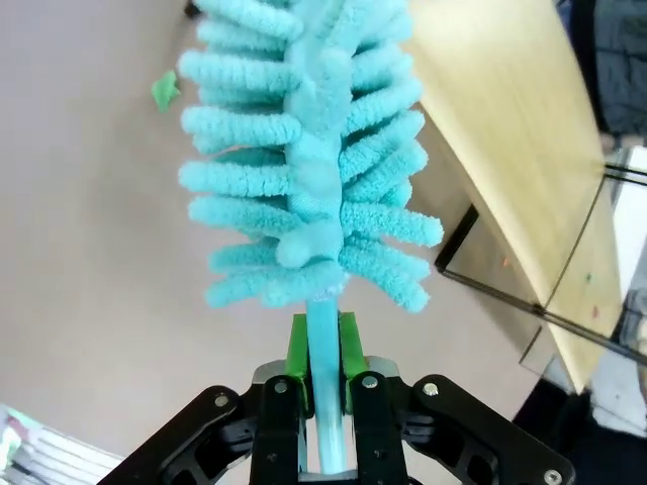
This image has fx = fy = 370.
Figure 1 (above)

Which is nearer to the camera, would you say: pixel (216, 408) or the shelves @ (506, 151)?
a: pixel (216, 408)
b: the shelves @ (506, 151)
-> a
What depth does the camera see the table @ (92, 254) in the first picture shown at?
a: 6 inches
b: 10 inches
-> b
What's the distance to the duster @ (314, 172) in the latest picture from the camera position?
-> 4 inches
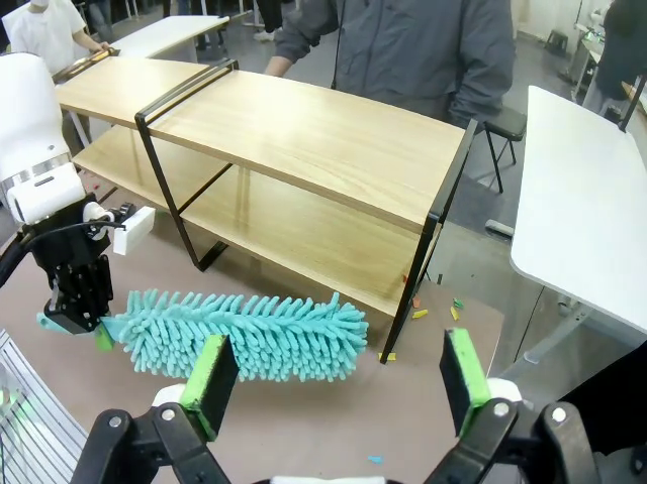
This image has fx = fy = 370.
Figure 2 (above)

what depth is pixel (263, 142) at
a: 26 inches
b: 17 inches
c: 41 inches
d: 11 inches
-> b
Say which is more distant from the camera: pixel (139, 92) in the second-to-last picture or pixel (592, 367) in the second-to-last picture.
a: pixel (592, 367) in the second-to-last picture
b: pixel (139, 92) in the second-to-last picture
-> a
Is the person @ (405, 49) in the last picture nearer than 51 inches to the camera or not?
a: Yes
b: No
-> a
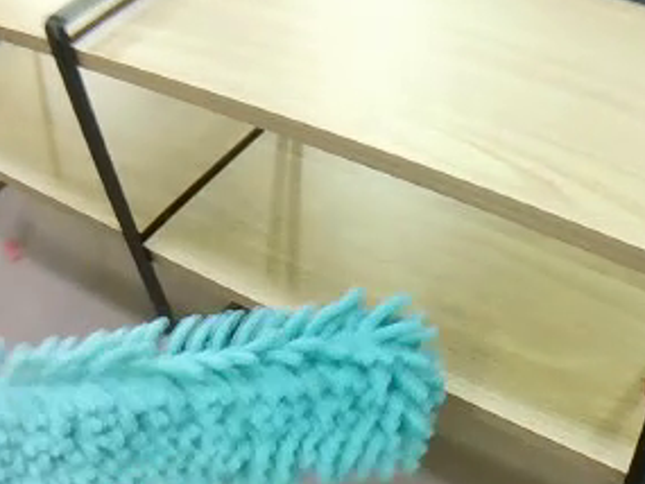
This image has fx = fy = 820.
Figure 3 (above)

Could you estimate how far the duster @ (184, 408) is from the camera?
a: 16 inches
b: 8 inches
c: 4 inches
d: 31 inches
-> a
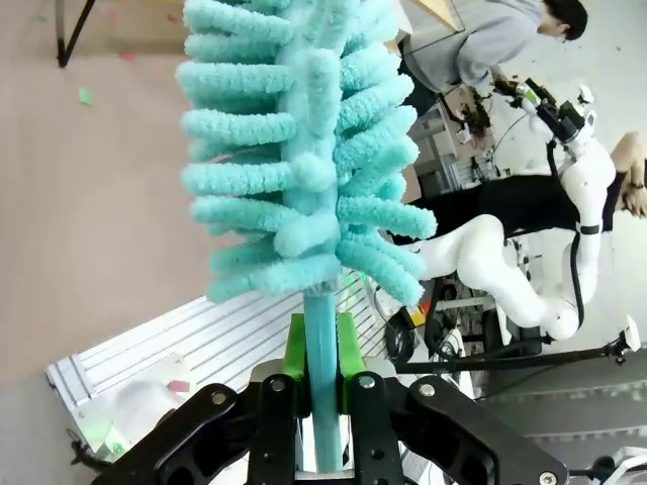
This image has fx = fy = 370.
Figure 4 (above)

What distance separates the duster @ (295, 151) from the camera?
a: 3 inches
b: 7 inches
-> a
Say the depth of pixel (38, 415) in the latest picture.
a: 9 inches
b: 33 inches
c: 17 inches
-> c
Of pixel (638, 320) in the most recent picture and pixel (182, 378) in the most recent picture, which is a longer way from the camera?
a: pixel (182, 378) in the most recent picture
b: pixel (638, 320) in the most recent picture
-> b
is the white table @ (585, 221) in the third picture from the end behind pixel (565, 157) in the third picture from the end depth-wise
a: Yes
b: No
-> b
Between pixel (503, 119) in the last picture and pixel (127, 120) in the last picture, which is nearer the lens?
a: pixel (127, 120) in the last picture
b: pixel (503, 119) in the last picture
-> a
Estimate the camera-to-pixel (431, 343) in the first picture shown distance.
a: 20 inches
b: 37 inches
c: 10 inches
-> a
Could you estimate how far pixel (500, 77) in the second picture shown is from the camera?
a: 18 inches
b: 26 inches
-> b
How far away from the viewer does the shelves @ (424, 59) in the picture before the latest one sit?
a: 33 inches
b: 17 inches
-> b
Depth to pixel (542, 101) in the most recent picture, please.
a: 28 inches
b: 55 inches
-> a
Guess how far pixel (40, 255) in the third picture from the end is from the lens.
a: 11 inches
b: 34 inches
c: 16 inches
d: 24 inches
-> a
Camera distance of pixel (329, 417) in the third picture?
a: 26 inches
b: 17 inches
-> b
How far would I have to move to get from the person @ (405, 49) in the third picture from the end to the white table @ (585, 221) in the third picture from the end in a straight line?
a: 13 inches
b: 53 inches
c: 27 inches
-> c
